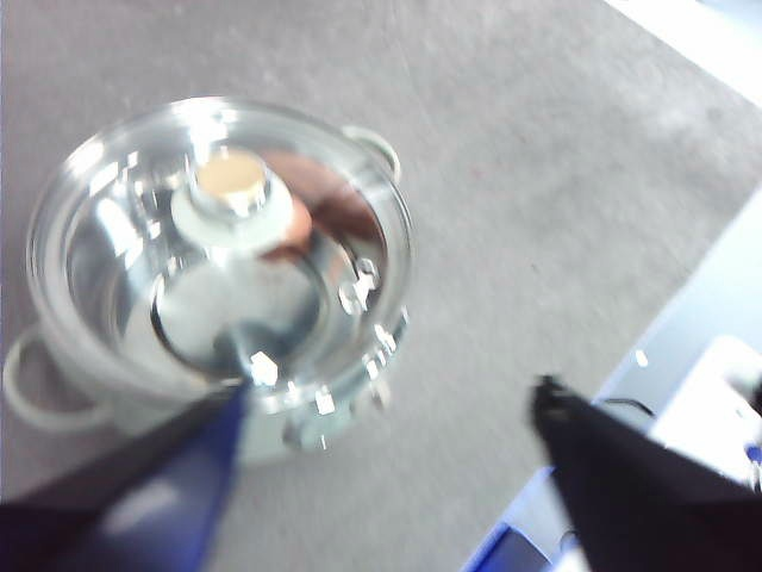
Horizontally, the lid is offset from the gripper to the left.
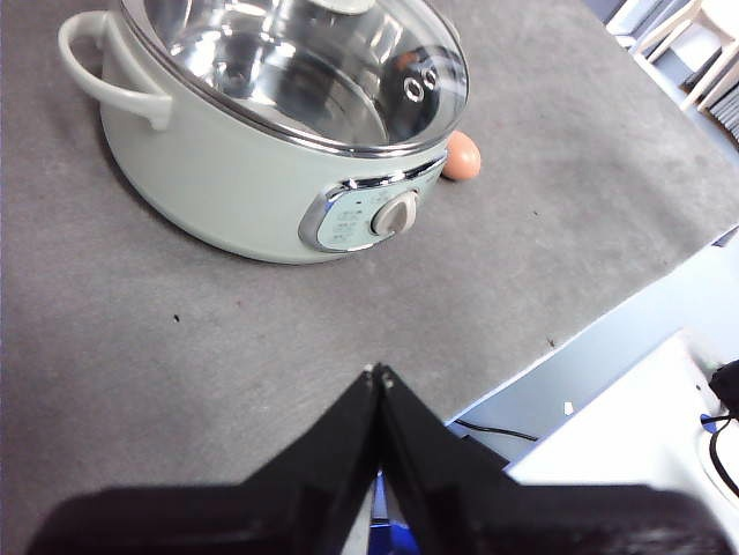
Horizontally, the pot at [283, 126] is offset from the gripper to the left.
